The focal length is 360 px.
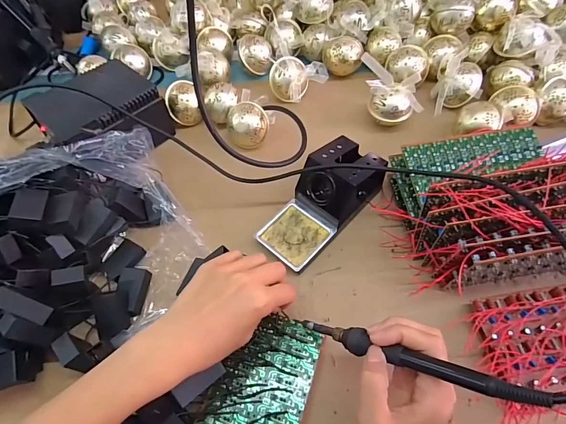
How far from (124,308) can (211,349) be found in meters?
0.147

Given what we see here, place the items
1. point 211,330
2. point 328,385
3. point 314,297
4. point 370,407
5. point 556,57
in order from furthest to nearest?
point 556,57, point 314,297, point 328,385, point 211,330, point 370,407

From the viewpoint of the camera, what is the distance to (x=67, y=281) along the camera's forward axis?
1.155 ft

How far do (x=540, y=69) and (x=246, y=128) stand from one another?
40.6cm

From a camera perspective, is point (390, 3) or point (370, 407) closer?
point (370, 407)

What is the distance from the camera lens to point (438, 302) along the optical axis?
37.8 centimetres

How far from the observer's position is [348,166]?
0.404 meters

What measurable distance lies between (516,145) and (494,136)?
0.026 metres

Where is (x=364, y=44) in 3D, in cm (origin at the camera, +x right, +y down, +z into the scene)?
(12.4, -25.6, 56.2)

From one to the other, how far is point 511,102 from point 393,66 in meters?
0.165

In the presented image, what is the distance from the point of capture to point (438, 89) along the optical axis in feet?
1.691

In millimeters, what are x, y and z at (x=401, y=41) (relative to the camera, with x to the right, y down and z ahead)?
(177, -254, 549)

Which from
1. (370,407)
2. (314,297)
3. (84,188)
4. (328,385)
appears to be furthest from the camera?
(84,188)

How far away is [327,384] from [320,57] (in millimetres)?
473

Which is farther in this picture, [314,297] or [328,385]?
[314,297]

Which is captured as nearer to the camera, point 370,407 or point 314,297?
point 370,407

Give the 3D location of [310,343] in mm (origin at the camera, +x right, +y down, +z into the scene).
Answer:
(27, 134, 358)

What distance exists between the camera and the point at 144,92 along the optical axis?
18.69 inches

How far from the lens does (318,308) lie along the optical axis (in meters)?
0.387

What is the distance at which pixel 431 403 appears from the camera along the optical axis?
0.251 metres

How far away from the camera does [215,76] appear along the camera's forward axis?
554 mm

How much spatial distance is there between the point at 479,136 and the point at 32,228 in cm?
50.9

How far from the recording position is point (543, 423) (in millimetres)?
300
